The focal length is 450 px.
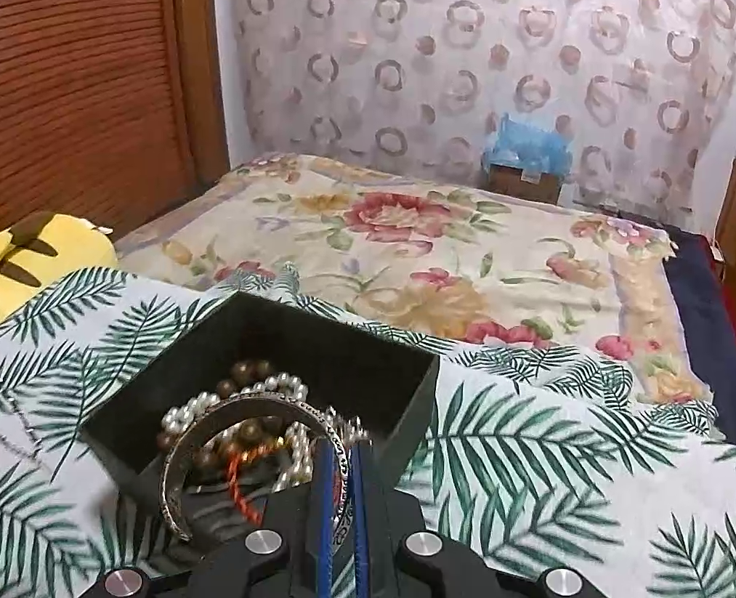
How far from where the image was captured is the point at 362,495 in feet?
0.303

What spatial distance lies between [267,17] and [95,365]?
209.6cm

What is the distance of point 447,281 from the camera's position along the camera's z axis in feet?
2.921

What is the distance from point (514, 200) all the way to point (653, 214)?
0.980 metres

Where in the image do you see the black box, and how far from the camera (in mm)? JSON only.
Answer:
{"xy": [402, 378], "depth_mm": 221}

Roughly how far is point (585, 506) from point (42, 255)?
767 millimetres

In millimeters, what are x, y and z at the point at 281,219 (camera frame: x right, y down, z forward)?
(-217, -203, 1111)

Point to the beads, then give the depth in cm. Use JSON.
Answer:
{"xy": [208, 405], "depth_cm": 22.9}

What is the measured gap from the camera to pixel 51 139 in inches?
30.40

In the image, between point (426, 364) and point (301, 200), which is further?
point (301, 200)

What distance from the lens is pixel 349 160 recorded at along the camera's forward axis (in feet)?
6.963

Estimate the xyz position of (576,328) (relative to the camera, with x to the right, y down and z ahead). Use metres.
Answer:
(0.389, 0.048, 0.770)

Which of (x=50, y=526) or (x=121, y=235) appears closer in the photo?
(x=50, y=526)

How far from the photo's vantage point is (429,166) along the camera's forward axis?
6.613 ft

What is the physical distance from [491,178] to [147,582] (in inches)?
73.14

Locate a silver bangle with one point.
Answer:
[199,450]

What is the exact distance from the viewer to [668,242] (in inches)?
42.62

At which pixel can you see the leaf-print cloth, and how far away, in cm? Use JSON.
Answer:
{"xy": [562, 472], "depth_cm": 21.5}

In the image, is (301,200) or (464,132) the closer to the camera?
(301,200)

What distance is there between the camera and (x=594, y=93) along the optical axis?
158.7 centimetres

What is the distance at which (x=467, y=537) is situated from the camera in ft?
0.619
